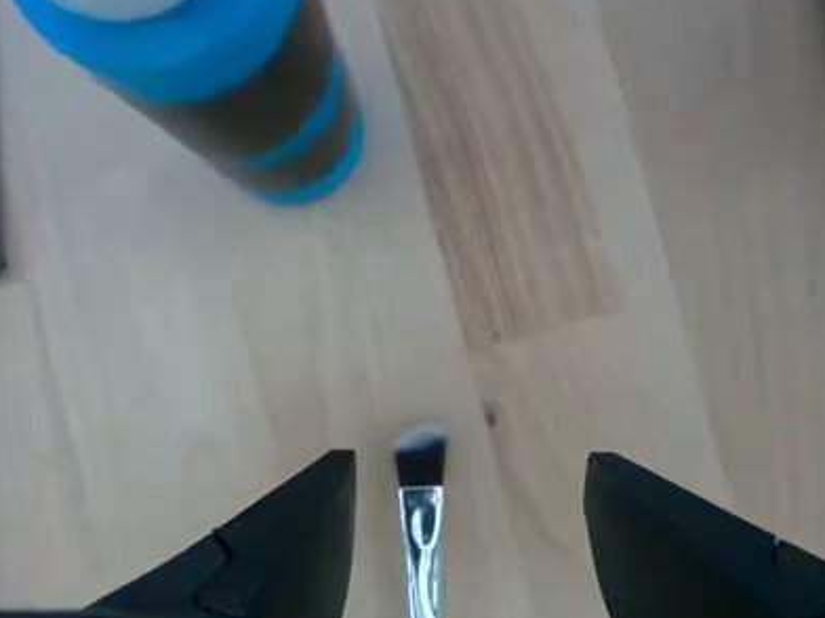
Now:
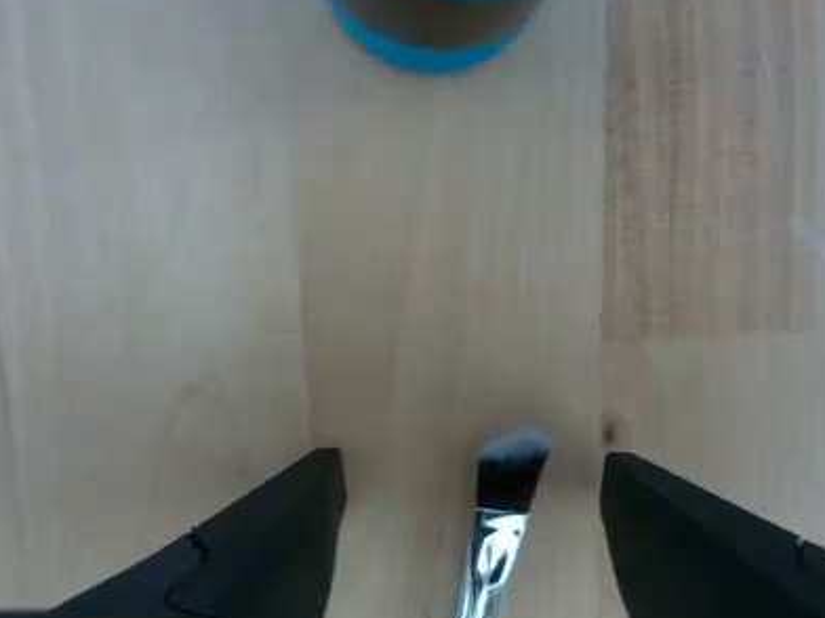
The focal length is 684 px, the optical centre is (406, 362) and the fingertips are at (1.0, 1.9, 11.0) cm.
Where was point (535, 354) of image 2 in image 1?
[422, 373]
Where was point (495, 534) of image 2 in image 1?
[421, 507]
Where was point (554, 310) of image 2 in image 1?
[428, 337]
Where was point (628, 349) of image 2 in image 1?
[488, 354]
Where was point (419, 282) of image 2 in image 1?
[332, 344]
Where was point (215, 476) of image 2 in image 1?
[224, 501]
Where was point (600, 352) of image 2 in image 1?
[468, 360]
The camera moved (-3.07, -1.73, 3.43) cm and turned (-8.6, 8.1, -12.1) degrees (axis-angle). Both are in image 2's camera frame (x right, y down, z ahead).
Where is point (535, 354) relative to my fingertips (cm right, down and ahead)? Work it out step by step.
Same point in image 1: (422, 373)
Lens distortion: small
Corrected for the turn = (422, 373) rotated by (8.6, -8.1, 12.1) degrees = (333, 263)
Disparity in x = 333 − 535 = -202 px
Pixels from centre = 333 − 406 = -73 px
Depth = (focal length × move right − pixels from centre × move ahead) ÷ disparity = (684 × (-3.07) − (-73) × 3.43) ÷ (-202) = (-2099.88 − (-250.39)) ÷ (-202) = -1849.49 ÷ (-202) = 9.2 cm
Right of the camera = (x − centre x) × depth ÷ focal length = (535 − 406) × 9.2 ÷ 684 = 1.7 cm
Down from the camera = (y − centre y) × depth ÷ focal length = (354 − 362) × 9.2 ÷ 684 = -0.1 cm
Offset = (right, down, depth) − fingertips = (1.7, -0.1, 9.2) − (1.0, 1.9, 11.0) = (0.7, -2.0, -1.8) cm
Between the fingers? no
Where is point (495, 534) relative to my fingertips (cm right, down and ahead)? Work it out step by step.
Same point in image 1: (421, 507)
Lens distortion: small
Corrected for the turn = (421, 507) rotated by (8.6, -8.1, 12.1) degrees = (305, 393)
Disparity in x = 305 − 495 = -190 px
Pixels from centre = 305 − 406 = -101 px
Depth = (focal length × move right − pixels from centre × move ahead) ÷ disparity = (684 × (-3.07) − (-101) × 3.43) ÷ (-190) = (-2099.88 − (-346.43)) ÷ (-190) = -1753.45 ÷ (-190) = 9.2 cm
Right of the camera = (x − centre x) × depth ÷ focal length = (495 − 406) × 9.2 ÷ 684 = 1.2 cm
Down from the camera = (y − centre y) × depth ÷ focal length = (534 − 362) × 9.2 ÷ 684 = 2.3 cm
Offset = (right, down, depth) − fingertips = (1.2, 2.3, 9.2) − (1.0, 1.9, 11.0) = (0.2, 0.4, -1.8) cm
Between the fingers? yes
